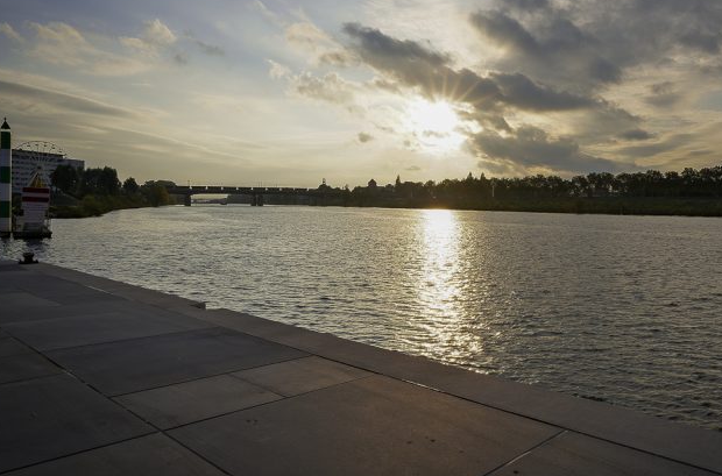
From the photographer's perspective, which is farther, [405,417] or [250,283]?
[250,283]

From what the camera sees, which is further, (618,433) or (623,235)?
(623,235)

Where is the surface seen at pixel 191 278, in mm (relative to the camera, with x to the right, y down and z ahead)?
(-7535, 1838, 26831)

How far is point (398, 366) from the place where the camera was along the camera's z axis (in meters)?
8.21

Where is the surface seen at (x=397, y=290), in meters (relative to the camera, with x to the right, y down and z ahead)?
(1.72, 2.25, 23.54)

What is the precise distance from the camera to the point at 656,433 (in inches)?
215

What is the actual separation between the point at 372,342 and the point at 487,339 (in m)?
3.21

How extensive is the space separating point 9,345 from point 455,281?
1946cm

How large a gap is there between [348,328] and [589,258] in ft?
84.8

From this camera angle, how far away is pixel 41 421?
6533 mm

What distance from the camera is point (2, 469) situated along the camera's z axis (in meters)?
5.41

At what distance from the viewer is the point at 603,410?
6224mm

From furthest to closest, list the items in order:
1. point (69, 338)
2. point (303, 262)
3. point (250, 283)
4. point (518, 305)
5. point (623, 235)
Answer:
1. point (623, 235)
2. point (303, 262)
3. point (250, 283)
4. point (518, 305)
5. point (69, 338)

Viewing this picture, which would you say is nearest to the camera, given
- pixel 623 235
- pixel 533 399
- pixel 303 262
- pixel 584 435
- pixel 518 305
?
pixel 584 435

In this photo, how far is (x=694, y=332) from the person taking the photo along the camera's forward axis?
48.8 feet

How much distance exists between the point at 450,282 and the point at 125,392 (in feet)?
65.7

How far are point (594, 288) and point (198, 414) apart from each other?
20624mm

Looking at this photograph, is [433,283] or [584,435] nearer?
[584,435]

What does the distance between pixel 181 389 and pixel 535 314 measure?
1316 cm

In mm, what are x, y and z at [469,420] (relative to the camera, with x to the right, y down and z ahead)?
(1249, 2042, 6065)

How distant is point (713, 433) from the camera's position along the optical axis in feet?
18.0

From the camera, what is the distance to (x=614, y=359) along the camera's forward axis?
40.8 feet

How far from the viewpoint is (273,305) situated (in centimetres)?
1950
